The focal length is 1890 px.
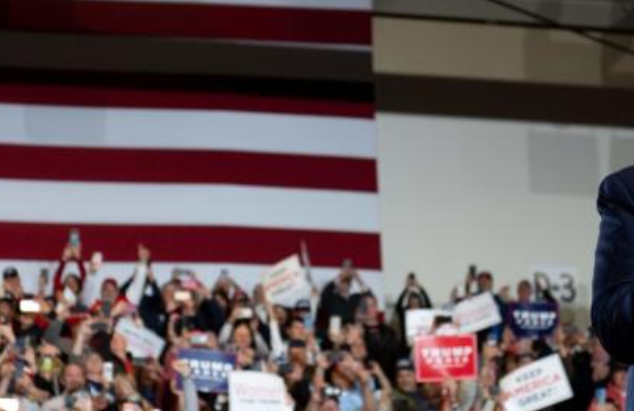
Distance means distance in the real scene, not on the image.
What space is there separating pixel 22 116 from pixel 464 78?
174 inches

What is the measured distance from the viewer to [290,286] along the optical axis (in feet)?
49.3

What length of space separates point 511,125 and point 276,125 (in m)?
2.53

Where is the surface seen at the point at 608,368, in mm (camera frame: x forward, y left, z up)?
(14284, -2196, -1229)

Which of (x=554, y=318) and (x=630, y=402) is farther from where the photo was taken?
(x=554, y=318)

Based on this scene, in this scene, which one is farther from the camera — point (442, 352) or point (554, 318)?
point (554, 318)

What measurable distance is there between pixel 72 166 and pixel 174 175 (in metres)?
0.93

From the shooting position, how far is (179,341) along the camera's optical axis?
13.6m

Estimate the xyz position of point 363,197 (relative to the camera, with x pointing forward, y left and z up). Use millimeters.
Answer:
(17649, -437, 72)

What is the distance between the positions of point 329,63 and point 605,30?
2.91 metres

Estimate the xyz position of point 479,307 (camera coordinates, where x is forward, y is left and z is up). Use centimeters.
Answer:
(1452, -125, -78)

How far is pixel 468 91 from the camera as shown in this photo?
18.8m

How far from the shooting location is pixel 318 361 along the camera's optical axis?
13433mm

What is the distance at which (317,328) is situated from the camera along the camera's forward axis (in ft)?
50.6

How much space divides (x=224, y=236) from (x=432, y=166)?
2415 millimetres

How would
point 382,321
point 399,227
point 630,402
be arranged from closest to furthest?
point 630,402
point 382,321
point 399,227

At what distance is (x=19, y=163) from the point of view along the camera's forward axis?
17175 mm

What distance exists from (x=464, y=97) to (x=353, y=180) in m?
1.76

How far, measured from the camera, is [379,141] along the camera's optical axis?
60.5 ft

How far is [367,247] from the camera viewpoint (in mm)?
17443

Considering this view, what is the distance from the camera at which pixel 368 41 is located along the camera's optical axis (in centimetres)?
1801

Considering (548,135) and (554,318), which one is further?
(548,135)

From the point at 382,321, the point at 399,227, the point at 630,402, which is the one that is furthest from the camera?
the point at 399,227
